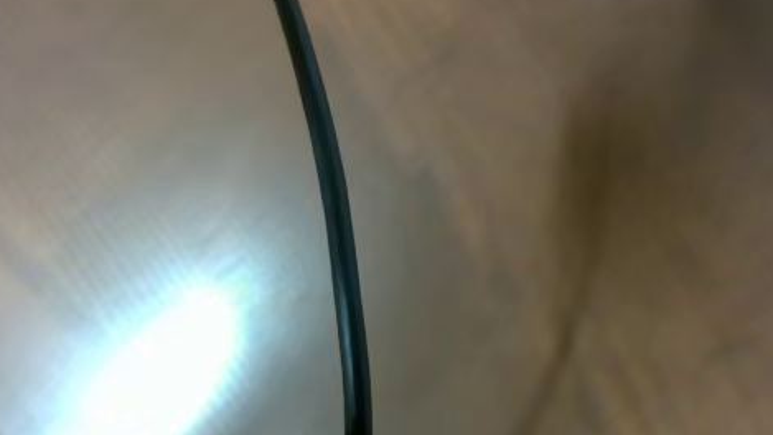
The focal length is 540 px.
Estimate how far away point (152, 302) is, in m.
0.271
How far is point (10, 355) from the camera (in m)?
0.283
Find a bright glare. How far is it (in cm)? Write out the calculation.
Pixel: (154, 386)
Endpoints: (121, 348), (194, 421)
Size in pixels = √((194 − 121)² + (421 − 348)²) = 103 px
Real size ≈ 5.4 cm
Distance from the camera = focal length × real size / size in pixels = 540 × 5.4 / 103 = 28.3 cm
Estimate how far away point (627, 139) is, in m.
0.239
